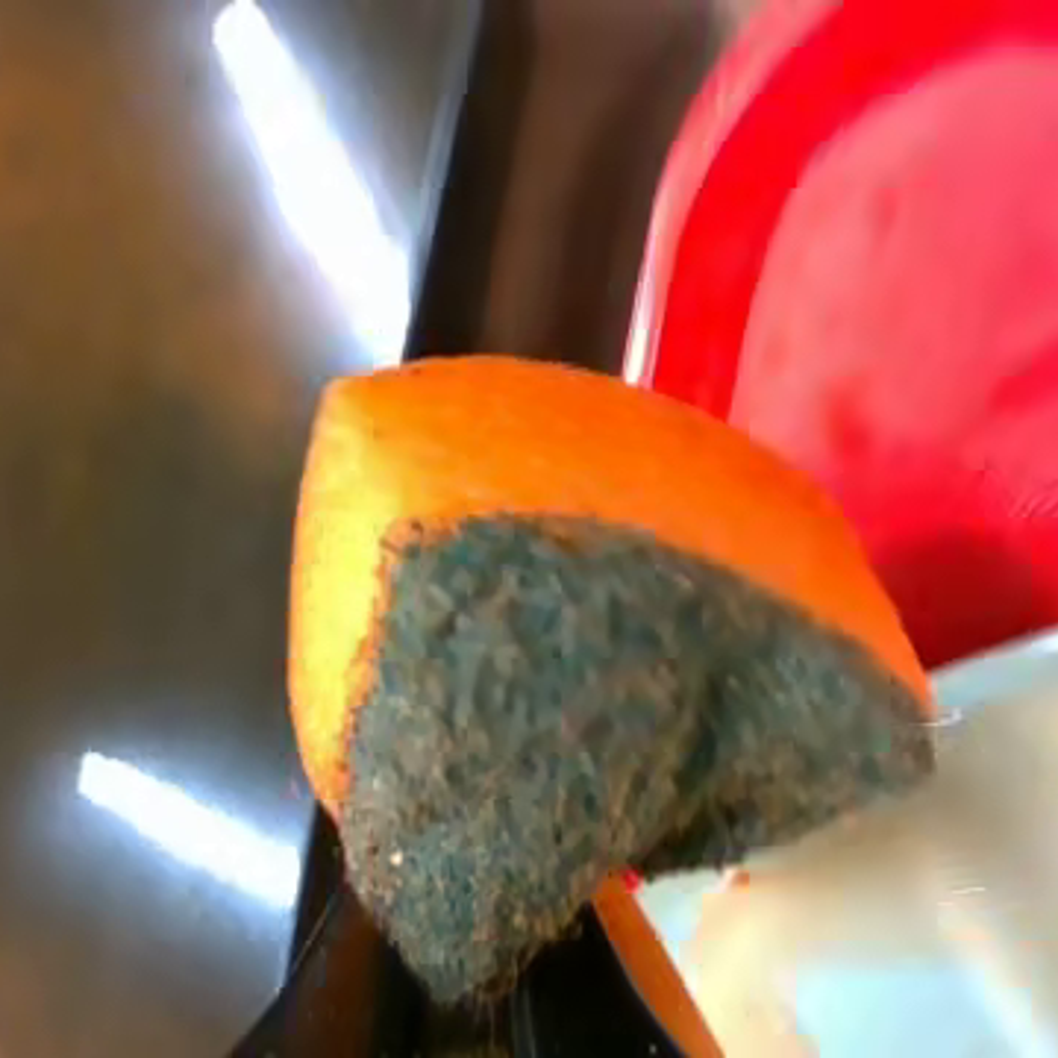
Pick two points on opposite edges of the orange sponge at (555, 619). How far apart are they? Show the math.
Physical span: about 4.8 cm
Edge pixels: (424, 363), (683, 867)
Apparent span = sqrt((683 - 424)^2 + (867 - 363)^2) = 567 px
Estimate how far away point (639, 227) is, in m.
0.142
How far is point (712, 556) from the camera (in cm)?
6.9
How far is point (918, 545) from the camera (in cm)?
13.3
